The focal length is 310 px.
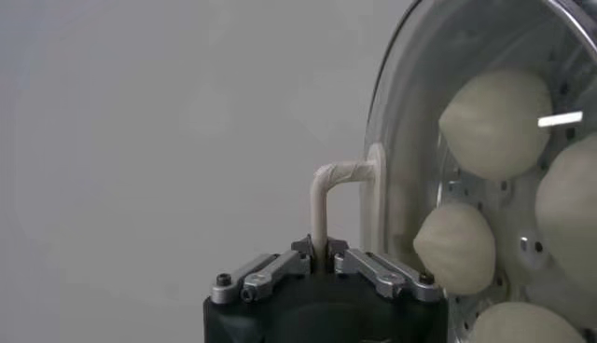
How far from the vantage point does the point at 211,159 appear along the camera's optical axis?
1.710 ft

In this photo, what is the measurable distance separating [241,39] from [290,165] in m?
0.24

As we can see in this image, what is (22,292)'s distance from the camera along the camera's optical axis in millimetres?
470

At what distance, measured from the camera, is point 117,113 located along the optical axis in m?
0.51

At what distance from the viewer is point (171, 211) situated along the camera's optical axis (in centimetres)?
50.9

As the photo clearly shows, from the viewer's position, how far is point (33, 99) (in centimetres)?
49.7

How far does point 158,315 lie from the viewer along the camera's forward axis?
492 millimetres

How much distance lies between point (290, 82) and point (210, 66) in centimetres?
14.2

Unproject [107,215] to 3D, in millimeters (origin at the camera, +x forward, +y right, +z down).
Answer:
(494, -312, 70)

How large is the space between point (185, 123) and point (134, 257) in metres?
0.23

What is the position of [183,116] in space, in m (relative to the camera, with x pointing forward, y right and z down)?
(0.523, -0.199, -0.095)

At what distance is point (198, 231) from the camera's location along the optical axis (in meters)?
0.51

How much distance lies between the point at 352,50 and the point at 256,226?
351 millimetres

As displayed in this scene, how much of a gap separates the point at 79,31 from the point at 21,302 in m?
0.44

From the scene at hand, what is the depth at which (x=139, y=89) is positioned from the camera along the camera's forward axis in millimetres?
516

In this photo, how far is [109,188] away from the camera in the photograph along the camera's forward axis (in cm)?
49.8

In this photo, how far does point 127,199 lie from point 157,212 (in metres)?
0.05

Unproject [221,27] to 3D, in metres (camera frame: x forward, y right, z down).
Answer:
(0.537, -0.138, -0.255)
